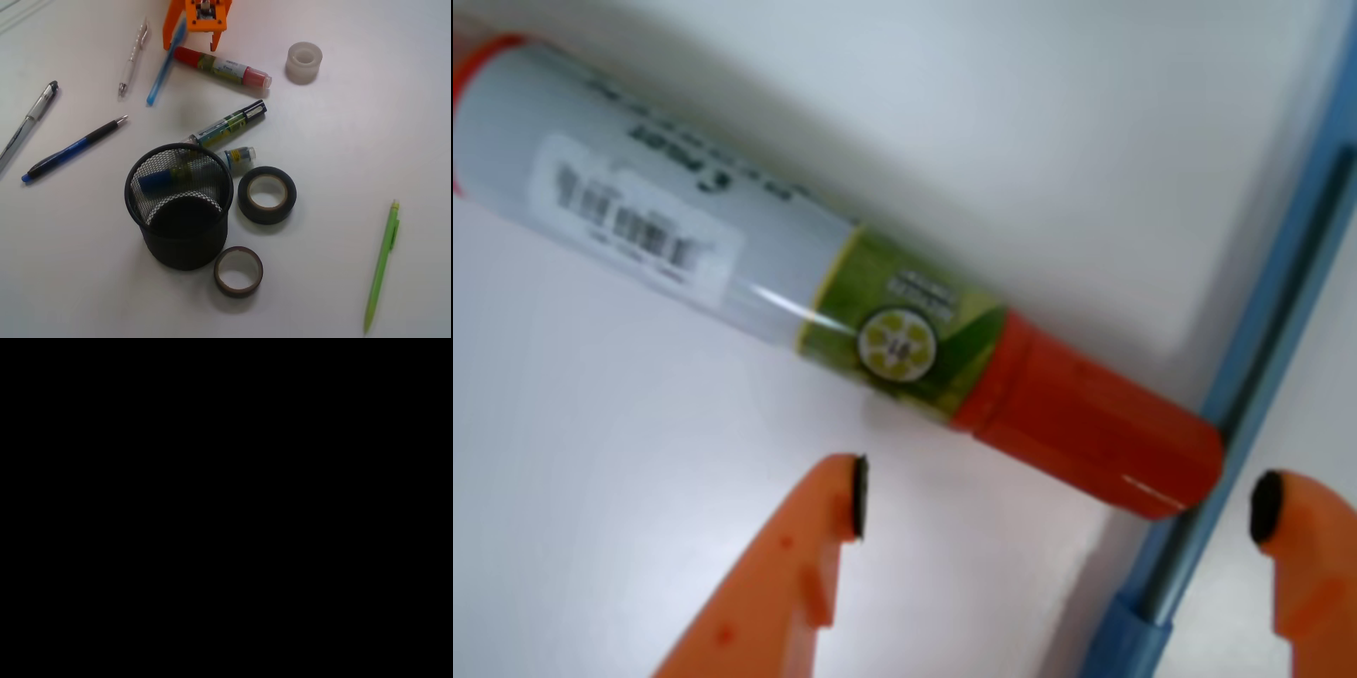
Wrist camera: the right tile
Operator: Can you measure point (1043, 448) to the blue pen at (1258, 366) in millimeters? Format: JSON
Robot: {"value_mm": 38}
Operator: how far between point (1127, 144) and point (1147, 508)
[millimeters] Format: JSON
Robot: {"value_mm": 52}
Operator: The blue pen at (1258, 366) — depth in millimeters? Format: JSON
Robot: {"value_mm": 73}
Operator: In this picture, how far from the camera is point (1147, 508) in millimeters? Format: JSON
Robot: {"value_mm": 65}
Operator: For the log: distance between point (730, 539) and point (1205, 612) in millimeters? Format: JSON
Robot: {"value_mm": 82}
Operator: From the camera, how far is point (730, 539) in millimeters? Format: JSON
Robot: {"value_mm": 80}
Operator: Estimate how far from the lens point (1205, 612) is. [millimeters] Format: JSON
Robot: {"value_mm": 84}
